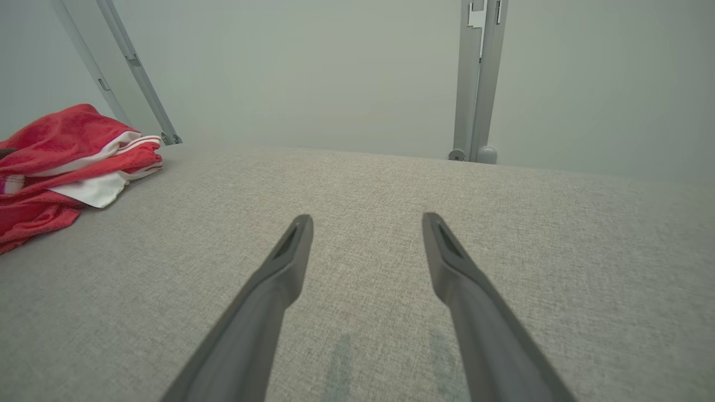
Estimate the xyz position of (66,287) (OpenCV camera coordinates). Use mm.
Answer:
(-231, 69, 207)

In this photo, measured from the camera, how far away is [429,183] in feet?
0.872

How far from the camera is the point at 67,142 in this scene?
30.2 cm

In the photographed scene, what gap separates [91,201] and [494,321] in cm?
40.3

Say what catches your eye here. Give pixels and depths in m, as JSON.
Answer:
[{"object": "garment", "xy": [62, 162], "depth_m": 0.291}]

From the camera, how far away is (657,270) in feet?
0.510

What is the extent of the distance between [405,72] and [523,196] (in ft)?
1.343

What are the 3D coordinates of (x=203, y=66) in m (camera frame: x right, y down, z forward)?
(-0.434, -0.379, 0.762)

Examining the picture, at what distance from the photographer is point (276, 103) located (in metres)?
0.728

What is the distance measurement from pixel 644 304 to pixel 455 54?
1.584 feet

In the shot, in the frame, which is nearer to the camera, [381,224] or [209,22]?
[381,224]

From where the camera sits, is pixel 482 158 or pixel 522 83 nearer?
pixel 522 83

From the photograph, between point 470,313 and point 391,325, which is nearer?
point 470,313

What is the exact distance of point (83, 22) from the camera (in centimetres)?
71.2

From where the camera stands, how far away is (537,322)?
0.139 metres

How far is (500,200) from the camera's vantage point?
231mm

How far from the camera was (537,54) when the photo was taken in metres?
0.456

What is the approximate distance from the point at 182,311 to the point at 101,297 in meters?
0.077
